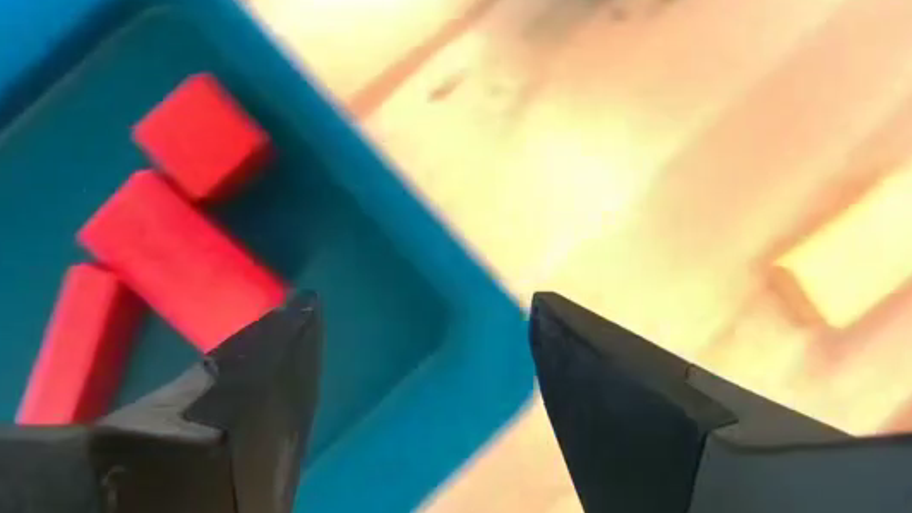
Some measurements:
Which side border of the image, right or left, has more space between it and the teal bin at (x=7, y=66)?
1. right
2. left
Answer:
1
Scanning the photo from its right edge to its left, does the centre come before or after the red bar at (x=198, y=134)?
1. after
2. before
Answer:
2
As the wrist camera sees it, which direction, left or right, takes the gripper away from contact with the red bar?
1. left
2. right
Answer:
2
